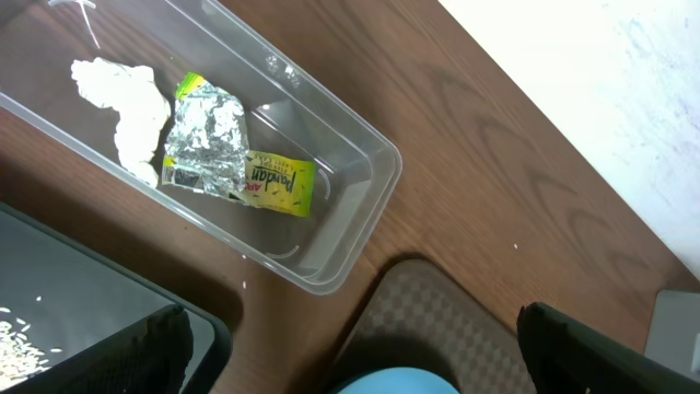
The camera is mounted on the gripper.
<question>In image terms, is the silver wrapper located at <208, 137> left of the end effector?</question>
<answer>yes</answer>
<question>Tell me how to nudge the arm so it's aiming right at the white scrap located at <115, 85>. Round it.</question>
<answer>18cm to the left; 3cm up</answer>
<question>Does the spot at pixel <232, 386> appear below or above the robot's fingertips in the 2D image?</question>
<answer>below</answer>
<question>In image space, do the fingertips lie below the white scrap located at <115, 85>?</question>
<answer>yes</answer>
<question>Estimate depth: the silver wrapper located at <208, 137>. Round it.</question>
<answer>30cm</answer>
